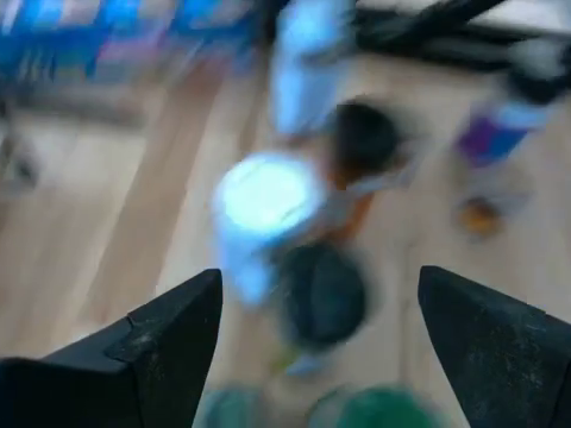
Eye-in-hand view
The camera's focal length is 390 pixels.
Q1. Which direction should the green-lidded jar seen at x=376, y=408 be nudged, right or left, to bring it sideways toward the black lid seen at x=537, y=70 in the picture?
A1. Right

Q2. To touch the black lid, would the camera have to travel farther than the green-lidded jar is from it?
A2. Yes

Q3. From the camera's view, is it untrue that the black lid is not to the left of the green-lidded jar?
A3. No

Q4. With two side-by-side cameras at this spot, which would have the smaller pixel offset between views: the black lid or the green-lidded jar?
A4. The black lid

